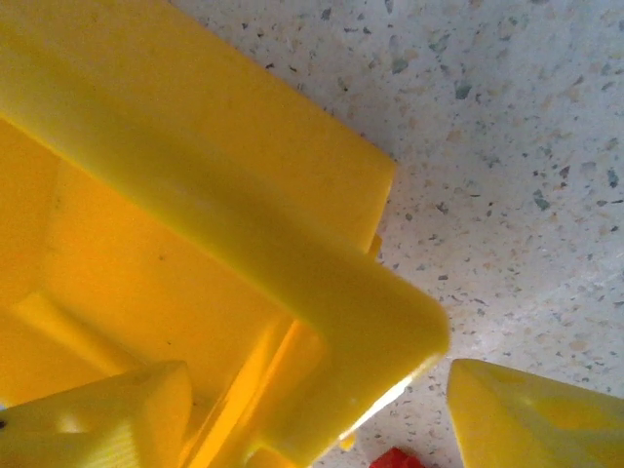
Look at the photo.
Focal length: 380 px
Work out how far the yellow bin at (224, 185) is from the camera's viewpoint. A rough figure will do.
6 cm
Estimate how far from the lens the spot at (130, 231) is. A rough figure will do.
14 cm
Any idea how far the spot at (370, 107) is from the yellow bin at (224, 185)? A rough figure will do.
6 cm
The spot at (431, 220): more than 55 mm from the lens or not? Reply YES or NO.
YES
